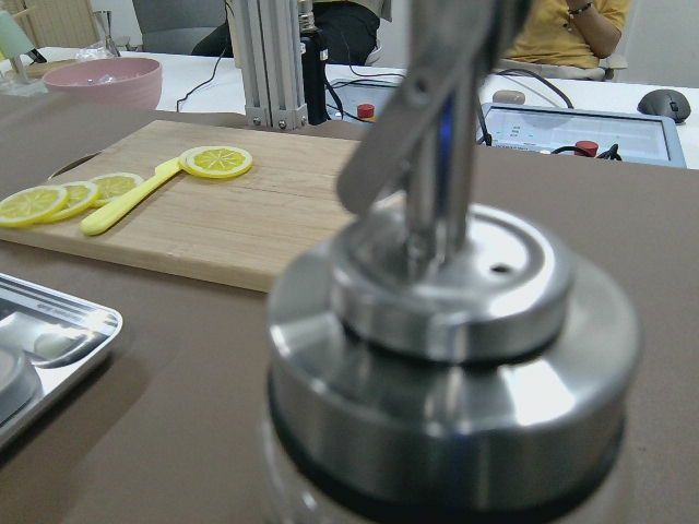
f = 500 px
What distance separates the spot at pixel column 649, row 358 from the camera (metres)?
Around 0.283 m.

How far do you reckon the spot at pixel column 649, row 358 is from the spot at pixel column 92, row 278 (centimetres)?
They're about 36.2 cm apart.

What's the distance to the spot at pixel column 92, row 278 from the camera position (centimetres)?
Estimated at 35.8 cm.

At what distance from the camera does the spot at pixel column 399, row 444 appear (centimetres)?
That's 16.6 cm.

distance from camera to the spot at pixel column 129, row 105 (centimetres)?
Looks like 84.9 cm.

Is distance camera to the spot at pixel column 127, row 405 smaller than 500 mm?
yes

